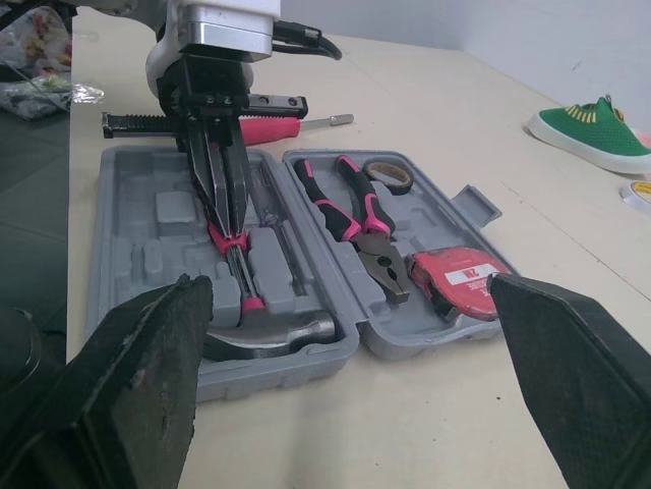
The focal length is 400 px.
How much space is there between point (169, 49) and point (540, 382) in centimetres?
22.0

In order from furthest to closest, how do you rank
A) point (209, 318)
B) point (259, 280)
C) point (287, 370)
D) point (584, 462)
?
point (259, 280) > point (287, 370) > point (209, 318) > point (584, 462)

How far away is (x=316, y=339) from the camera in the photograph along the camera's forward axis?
19.7 cm

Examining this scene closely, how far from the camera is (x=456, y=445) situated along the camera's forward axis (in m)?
0.182

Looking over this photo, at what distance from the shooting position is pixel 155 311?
71mm

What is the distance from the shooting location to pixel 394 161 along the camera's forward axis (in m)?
0.362

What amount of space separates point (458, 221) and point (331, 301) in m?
0.139

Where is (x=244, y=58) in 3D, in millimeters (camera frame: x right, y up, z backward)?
(-44, 99, -212)

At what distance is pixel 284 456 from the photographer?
0.533ft

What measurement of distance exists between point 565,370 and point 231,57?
20.8cm

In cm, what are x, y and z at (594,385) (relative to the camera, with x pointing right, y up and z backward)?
(4.2, -2.2, -6.3)

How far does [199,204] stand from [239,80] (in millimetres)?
78

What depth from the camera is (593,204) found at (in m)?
0.423

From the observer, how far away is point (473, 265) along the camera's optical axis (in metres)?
0.252

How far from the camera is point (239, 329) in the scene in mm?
187

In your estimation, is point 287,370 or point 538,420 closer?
point 538,420

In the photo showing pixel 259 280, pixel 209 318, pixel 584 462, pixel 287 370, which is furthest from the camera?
pixel 259 280

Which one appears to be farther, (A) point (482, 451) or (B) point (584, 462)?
(A) point (482, 451)

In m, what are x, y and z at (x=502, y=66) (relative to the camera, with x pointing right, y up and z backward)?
(0.364, 0.370, -0.825)

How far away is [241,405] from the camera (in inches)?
6.88

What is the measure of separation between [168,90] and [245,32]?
0.233ft

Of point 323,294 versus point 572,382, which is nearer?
point 572,382

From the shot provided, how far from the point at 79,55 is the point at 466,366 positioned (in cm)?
49.1
